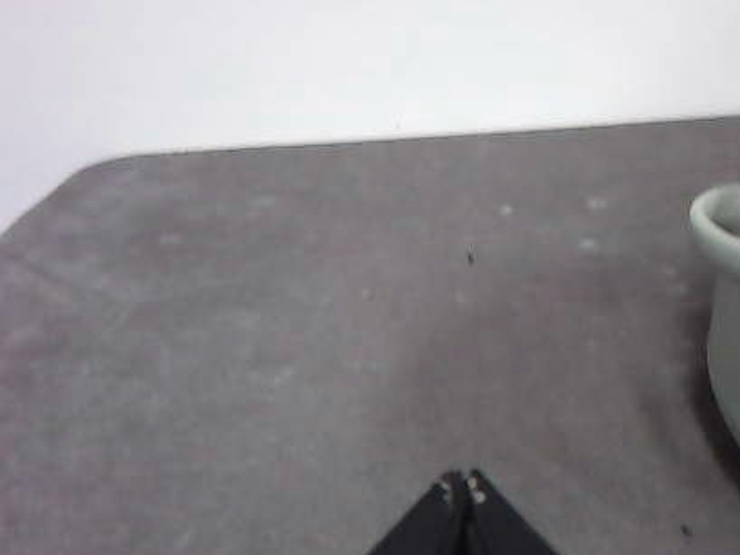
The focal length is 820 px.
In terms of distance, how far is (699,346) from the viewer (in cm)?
39.3

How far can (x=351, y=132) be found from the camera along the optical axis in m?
0.782

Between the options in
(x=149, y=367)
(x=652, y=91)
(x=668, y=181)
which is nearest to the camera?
(x=149, y=367)

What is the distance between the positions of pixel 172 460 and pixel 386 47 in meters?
0.488

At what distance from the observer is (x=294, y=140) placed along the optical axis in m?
0.786

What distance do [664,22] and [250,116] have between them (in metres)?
0.381

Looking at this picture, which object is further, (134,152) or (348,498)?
(134,152)

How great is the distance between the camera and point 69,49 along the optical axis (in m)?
0.762

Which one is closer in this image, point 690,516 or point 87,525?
point 690,516

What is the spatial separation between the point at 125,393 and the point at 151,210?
270 mm

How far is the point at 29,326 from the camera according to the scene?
0.494m

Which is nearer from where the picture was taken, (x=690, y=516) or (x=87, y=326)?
(x=690, y=516)

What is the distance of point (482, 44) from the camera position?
0.740 meters

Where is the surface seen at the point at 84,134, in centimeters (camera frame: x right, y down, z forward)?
(-25.6, -12.8, 79.2)

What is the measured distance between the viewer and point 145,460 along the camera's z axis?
0.364 metres

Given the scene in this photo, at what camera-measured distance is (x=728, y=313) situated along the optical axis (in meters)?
0.281

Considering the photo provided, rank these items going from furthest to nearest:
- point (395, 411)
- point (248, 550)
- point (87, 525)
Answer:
point (395, 411)
point (87, 525)
point (248, 550)

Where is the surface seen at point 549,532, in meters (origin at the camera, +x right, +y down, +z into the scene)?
(0.066, 0.094, 0.293)

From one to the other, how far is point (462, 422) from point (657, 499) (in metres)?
0.093

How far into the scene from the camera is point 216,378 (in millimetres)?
417

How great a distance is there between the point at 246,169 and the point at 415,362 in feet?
1.222

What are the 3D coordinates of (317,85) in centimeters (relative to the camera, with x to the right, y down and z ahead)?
(-4.6, -17.2, 76.5)

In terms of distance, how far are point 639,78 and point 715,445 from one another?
0.501m
